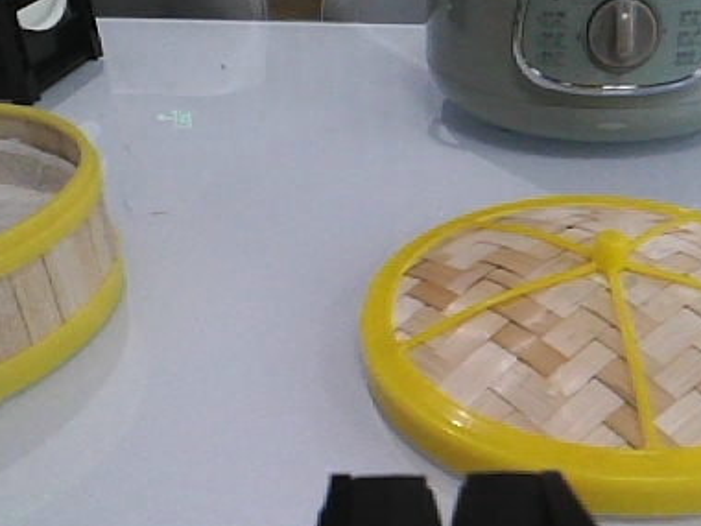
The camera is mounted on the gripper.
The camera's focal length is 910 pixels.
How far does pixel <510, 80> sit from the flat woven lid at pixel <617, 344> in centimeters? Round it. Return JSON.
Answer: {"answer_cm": 26}
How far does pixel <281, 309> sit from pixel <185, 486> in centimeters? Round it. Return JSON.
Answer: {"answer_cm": 12}
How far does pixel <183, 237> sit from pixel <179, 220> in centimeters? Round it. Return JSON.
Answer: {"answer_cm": 2}
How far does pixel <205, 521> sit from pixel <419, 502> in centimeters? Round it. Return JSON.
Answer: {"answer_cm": 24}
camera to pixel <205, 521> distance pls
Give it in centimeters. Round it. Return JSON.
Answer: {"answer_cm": 33}
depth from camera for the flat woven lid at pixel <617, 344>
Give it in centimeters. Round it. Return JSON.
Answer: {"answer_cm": 35}
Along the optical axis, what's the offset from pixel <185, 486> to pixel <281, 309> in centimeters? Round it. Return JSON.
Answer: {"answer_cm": 10}
